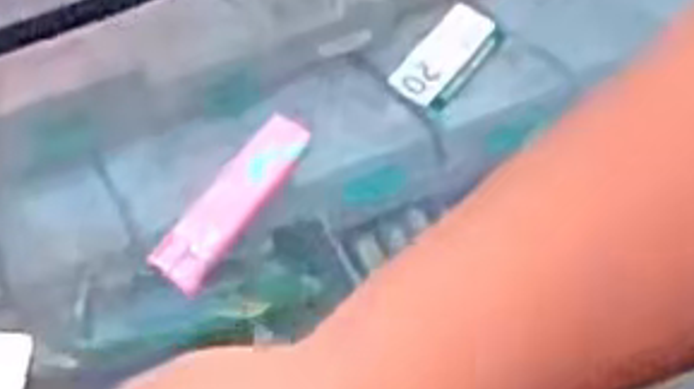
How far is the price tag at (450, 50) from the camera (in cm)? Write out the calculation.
Edge pixels: (487, 13), (406, 102)
Physical size ≈ 5.3 cm
Apparent size = sqrt((487 - 406)^2 + (102 - 13)^2) = 120 px
Focal length ≈ 1430 px
Depth = focal length * physical size / apparent size = 1430 * 5.3 / 120 = 63.2 cm
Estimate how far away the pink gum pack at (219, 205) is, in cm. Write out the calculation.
Edge pixels: (296, 119), (166, 281)
Physical size ≈ 8.4 cm
Apparent size = sqrt((296 - 166)^2 + (281 - 119)^2) = 208 px
Depth = focal length * physical size / apparent size = 1430 * 8.4 / 208 = 57.8 cm
